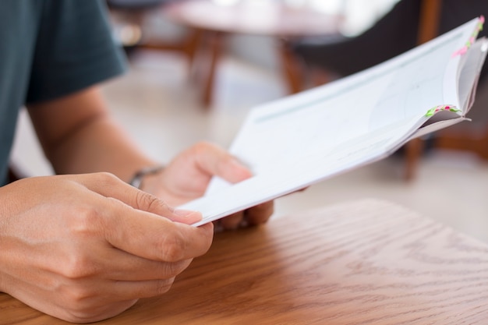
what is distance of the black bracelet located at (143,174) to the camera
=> Around 40.3 in.
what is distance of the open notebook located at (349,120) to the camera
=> Around 33.0 in.
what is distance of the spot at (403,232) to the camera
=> Around 35.3 in.
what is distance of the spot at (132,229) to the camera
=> Around 28.8 in.
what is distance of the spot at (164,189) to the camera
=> Around 38.3 in.
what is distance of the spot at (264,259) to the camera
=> Around 33.3 in.
